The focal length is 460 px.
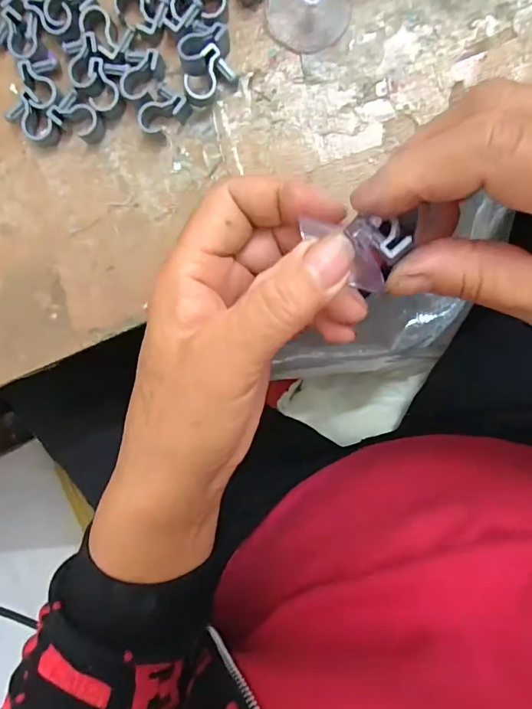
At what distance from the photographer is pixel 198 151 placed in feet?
0.764

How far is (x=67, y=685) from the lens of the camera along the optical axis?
20.8cm

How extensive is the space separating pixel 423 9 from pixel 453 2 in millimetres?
13

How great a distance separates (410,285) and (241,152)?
12.2 cm

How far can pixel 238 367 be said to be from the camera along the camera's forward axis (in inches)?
5.83

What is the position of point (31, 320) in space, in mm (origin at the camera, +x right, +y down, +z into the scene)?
(-126, -18, 249)

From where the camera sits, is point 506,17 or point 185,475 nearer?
point 185,475

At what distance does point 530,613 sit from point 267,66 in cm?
28.0

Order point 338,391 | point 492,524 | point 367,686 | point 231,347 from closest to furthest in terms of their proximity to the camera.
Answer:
1. point 231,347
2. point 367,686
3. point 492,524
4. point 338,391

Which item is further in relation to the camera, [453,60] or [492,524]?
[492,524]

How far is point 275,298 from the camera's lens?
14.3 cm

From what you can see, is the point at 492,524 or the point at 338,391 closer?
the point at 492,524

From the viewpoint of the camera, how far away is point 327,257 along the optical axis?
14.5cm

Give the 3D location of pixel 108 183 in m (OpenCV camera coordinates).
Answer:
(-0.081, -0.088, 0.238)

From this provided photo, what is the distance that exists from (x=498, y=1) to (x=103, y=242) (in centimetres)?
22.0

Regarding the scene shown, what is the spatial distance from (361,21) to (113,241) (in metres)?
0.161

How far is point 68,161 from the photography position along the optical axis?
240 mm

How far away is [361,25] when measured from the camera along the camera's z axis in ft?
0.726

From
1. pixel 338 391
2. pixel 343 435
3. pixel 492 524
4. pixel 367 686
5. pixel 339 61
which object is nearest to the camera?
pixel 367 686

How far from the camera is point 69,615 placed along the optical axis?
0.208m

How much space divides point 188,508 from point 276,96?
0.647 ft

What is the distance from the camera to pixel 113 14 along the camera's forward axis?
0.224 m

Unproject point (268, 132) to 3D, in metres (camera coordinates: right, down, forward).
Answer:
(0.001, -0.110, 0.230)
